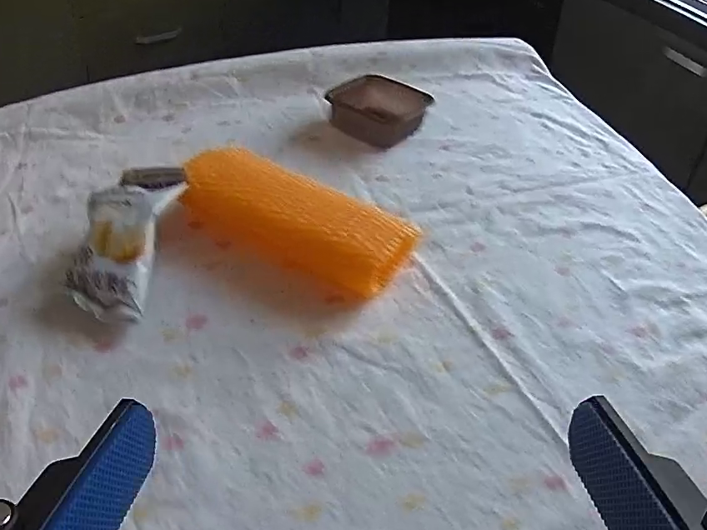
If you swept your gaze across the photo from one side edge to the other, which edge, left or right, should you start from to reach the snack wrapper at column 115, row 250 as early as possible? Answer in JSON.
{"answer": "left"}
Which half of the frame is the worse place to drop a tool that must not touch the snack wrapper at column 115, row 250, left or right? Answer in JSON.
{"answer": "left"}
